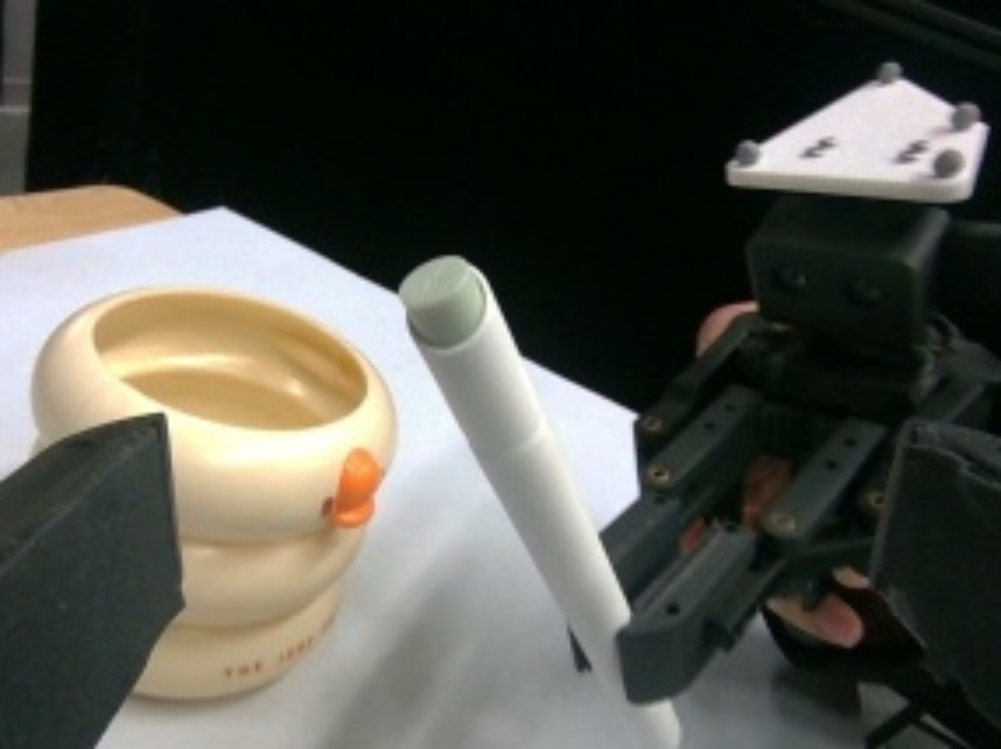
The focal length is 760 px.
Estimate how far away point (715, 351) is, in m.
0.224
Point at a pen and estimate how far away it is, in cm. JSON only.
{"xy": [526, 509], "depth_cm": 12.6}
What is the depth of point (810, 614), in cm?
23.2
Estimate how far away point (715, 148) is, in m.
1.030
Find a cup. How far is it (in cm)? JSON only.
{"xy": [218, 435], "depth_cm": 18.8}
